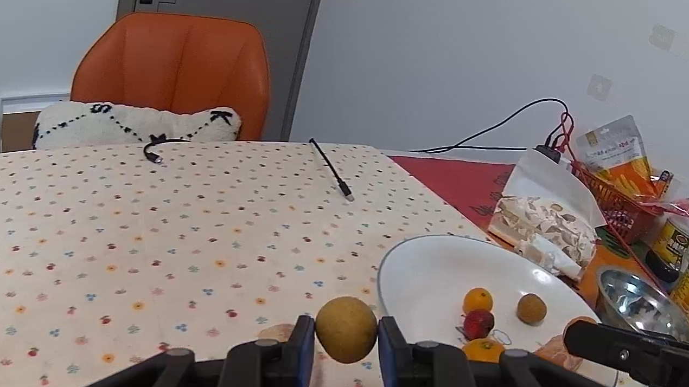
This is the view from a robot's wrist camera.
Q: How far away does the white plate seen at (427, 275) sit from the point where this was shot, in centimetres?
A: 33.6
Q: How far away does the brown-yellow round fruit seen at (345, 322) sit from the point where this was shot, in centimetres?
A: 14.7
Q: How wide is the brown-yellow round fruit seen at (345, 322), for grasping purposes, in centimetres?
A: 2.3
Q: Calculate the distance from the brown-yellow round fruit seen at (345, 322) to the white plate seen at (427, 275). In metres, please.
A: 0.201
